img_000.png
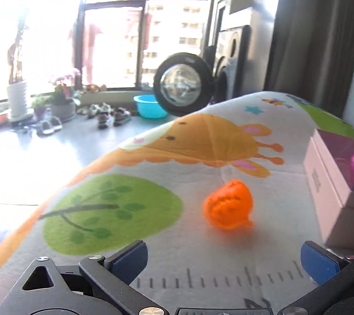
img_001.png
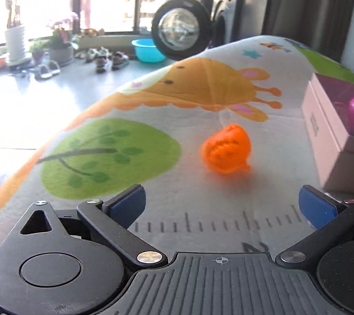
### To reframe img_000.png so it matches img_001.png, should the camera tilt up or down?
Down.

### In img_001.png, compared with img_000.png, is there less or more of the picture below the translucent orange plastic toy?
More.

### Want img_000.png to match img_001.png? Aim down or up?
Down.

